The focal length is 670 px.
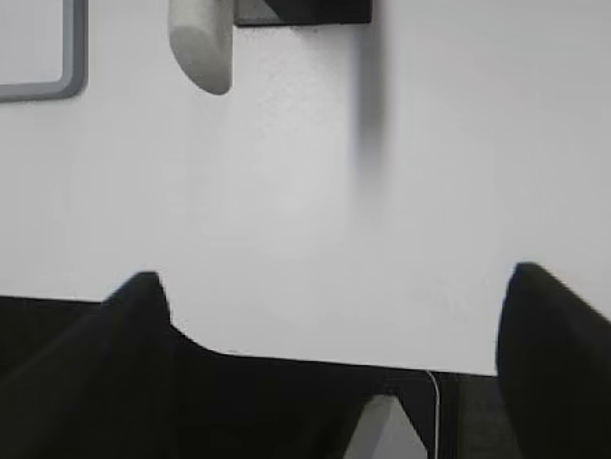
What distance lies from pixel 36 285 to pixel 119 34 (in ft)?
0.51

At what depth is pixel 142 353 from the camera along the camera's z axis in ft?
0.35

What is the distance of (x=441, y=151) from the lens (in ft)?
1.15

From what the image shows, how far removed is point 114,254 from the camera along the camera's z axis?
397 millimetres

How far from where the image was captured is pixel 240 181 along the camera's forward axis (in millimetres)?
379

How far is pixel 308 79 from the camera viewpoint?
1.210 feet

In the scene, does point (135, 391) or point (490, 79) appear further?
point (490, 79)

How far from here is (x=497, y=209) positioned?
0.34 meters

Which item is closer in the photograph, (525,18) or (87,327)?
(87,327)

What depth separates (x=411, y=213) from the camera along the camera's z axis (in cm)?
35.6

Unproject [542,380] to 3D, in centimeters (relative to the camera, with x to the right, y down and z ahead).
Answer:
(3.6, 2.3, 10.1)

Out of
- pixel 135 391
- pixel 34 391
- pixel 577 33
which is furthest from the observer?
pixel 577 33

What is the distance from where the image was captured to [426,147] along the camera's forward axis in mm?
353

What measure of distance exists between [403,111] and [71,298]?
0.22 metres

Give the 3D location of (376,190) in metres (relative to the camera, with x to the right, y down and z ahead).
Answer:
(0.038, -0.021, 0.360)

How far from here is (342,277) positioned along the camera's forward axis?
0.36 m

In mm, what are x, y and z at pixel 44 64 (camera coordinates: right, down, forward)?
(-154, -98, 401)

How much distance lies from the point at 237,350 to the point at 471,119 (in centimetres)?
18.1

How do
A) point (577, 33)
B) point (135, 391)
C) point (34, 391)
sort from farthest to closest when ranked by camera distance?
point (577, 33)
point (135, 391)
point (34, 391)

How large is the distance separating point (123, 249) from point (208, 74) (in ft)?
0.61

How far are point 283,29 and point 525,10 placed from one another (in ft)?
0.43

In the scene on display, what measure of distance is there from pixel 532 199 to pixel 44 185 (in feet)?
0.92
